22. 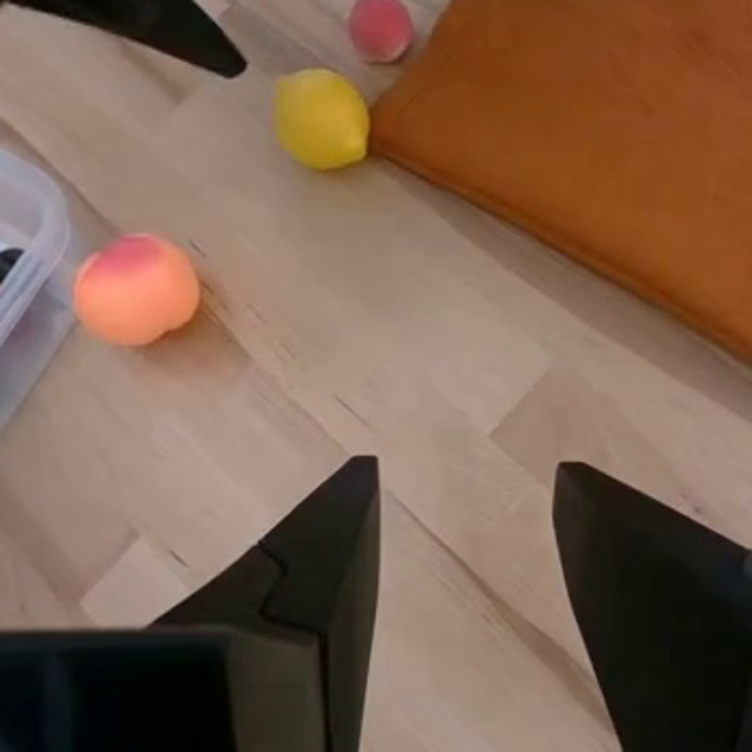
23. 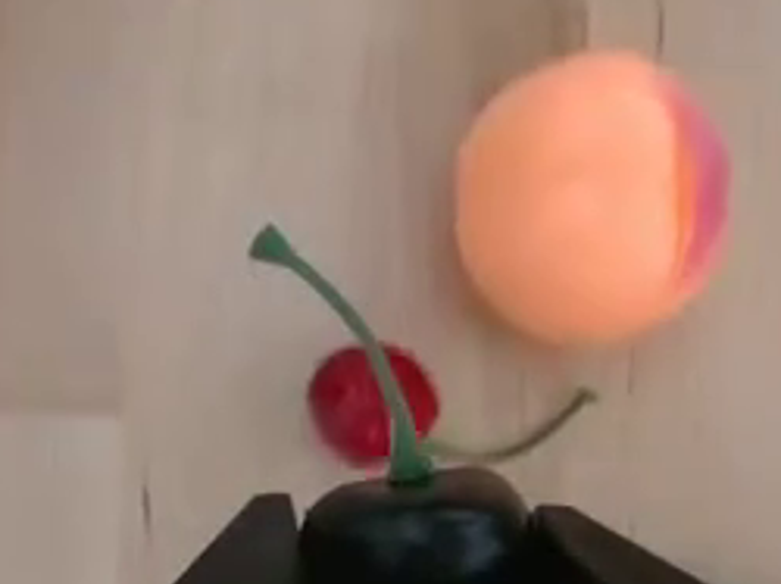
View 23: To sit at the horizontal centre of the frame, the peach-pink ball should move left.
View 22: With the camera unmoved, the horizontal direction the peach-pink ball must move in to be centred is right.
